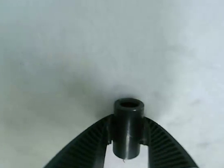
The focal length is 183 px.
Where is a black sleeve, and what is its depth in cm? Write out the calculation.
Location: (128, 128)
Endpoints: (128, 98), (128, 159)
Size in the image = 159 - 98 = 61 px
Real size ≈ 4.2 cm
Depth = focal length · real size / size in the image = 183 · 4.2 / 61 = 12.6 cm
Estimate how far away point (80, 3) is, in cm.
11.0
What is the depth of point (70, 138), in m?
0.147
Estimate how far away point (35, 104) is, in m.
0.135
